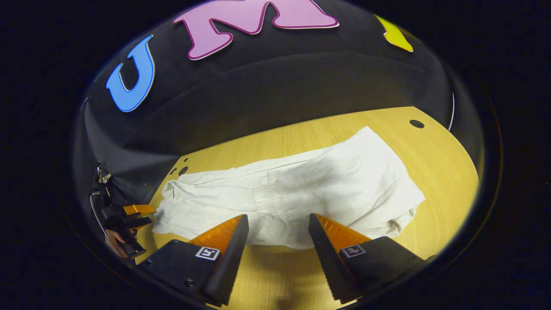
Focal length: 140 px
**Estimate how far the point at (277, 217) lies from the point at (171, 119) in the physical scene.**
465 mm

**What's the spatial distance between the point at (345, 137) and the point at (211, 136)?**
432 mm

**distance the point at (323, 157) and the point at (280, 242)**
182 mm

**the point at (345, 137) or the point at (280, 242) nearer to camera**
the point at (280, 242)

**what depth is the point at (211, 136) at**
452 mm

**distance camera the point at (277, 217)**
210 mm

